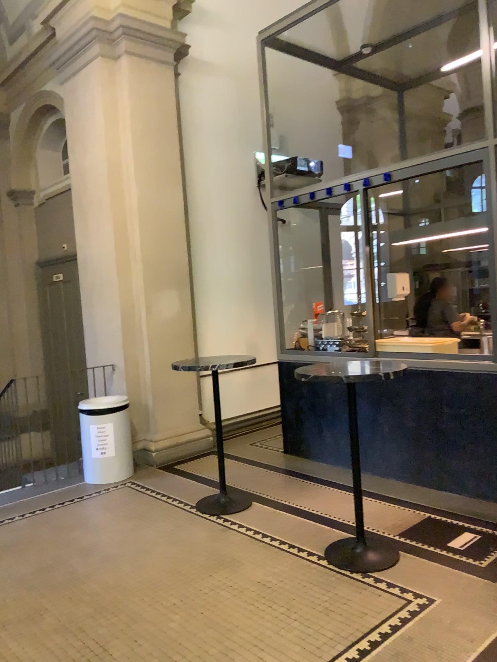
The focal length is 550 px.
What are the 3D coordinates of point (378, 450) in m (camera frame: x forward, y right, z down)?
(4.63, 1.09, 1.06)

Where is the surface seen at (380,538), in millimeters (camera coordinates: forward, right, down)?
(3412, 823, 1325)

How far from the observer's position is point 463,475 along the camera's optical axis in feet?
13.3

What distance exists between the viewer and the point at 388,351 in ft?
14.8

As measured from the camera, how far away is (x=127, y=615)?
2.77m

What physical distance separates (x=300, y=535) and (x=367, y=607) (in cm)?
89

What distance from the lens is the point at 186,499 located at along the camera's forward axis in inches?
170

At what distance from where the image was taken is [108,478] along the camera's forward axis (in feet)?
15.6

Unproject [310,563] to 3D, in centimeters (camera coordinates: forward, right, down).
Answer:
(315, 36, 137)

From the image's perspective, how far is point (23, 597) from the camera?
3.01 m

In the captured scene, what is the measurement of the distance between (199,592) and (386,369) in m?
2.34

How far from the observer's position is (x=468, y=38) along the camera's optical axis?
14.0 ft

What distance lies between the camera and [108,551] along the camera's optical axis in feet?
11.5

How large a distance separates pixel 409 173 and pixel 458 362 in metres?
1.47

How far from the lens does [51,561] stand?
134 inches

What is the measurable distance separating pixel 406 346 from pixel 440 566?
1.87 metres

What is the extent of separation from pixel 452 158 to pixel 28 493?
4.26 meters

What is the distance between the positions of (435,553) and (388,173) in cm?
277
